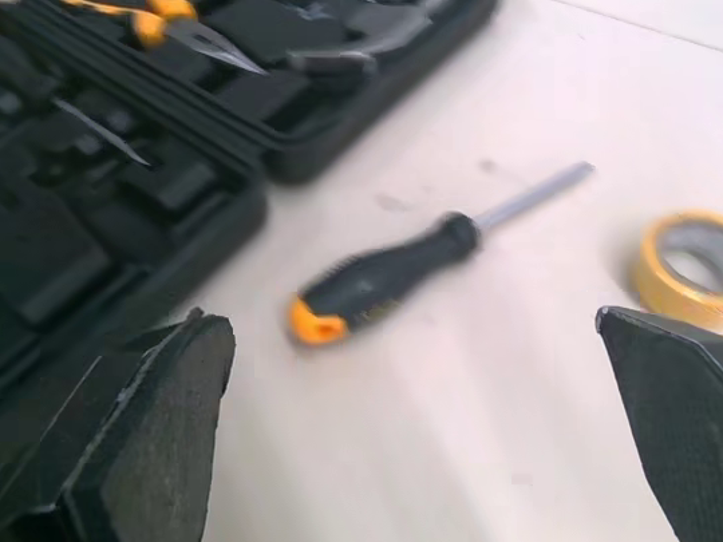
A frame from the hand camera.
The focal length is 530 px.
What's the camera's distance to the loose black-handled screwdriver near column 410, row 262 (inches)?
I'd say 8.0 in.
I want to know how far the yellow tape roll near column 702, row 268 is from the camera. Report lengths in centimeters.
It's 20.5 cm away.
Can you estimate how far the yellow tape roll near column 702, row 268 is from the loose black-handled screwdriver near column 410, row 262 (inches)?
4.7 in
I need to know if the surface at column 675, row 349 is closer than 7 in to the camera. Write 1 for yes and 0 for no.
1
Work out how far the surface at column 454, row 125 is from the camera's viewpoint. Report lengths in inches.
About 10.5 in from the camera.
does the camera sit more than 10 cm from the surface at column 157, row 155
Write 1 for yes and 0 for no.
1
